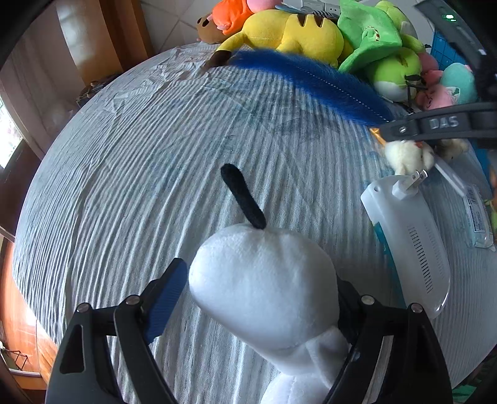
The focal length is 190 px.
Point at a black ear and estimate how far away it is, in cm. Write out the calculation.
Location: (242, 199)
Edge pixels: (224, 163), (263, 229)
Apparent size = √((263 − 224)² + (229 − 163)²) = 77 px
True size ≈ 3.4 cm
Distance from the camera = focal length × true size / apparent size = 190 × 3.4 / 77 = 8.4 cm
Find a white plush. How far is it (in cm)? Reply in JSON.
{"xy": [264, 285], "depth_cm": 6.5}
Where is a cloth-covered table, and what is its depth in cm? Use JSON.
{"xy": [124, 155], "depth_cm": 19.0}
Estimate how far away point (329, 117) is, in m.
0.195
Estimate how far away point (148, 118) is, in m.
0.222
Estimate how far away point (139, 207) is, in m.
0.151
